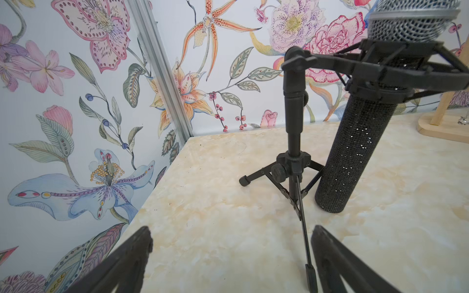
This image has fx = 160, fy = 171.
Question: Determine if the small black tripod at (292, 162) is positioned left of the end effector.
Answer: nope

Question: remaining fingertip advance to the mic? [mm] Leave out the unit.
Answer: 74

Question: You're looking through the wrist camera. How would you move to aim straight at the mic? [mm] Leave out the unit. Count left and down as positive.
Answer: (-124, -107)

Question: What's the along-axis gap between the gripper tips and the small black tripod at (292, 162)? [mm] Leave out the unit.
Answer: 103

